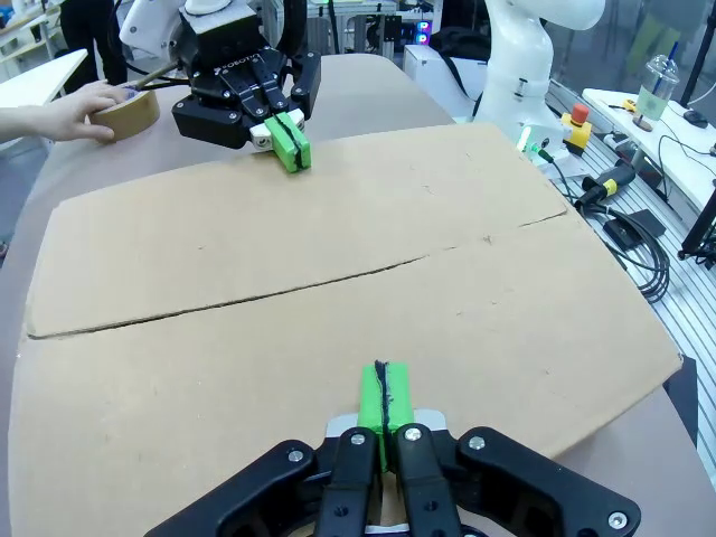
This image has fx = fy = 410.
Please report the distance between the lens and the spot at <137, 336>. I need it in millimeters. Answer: 230 millimeters
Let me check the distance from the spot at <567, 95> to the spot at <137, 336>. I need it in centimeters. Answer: 345.8 centimeters
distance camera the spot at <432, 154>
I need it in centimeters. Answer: 27.6 centimeters
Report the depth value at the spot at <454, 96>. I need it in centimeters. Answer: 180.1 centimeters
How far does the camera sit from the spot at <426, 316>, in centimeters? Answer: 19.5 centimeters
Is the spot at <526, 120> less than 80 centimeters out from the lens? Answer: yes
